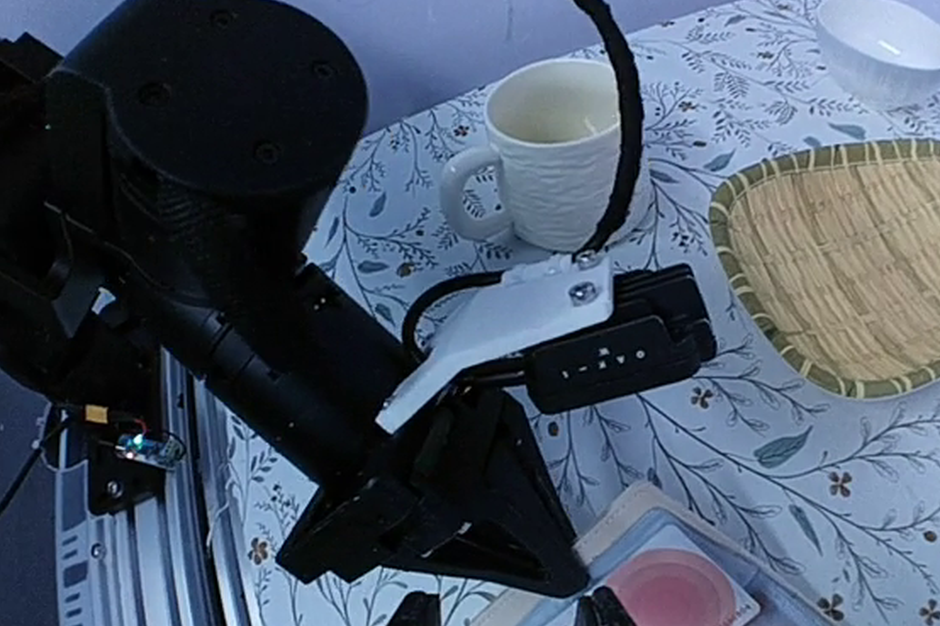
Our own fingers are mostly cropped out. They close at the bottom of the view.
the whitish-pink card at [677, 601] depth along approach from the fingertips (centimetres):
6.7
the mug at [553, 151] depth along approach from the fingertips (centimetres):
24.2
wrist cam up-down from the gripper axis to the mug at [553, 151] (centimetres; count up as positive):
+4.0
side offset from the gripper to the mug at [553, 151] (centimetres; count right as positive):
+2.7
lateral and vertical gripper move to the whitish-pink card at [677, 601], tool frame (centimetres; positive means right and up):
[+6.5, -9.2]
